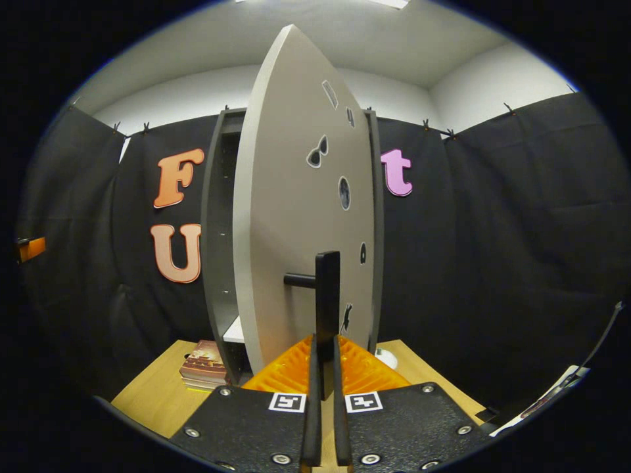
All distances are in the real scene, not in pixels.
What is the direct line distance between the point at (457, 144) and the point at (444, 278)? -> 89.3 cm
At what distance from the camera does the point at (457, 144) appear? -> 91.9 cm
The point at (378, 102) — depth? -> 136.3 cm
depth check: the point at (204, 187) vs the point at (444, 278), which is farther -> the point at (444, 278)
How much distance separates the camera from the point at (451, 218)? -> 97.5 cm
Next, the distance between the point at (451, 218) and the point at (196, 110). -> 191.4 cm
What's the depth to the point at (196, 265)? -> 80.2 cm
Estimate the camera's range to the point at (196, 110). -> 112.2 cm
